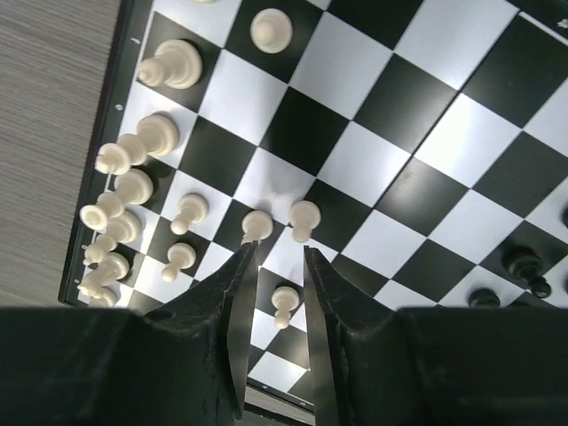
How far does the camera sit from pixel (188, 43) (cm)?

About 14.4 cm from the camera.

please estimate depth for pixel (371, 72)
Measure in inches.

Roughly 5.6 in.

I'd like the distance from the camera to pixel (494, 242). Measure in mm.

Estimated at 172 mm.

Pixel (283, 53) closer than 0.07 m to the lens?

No.

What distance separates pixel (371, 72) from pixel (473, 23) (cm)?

About 4.0 cm.

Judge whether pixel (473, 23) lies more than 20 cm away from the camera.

No.

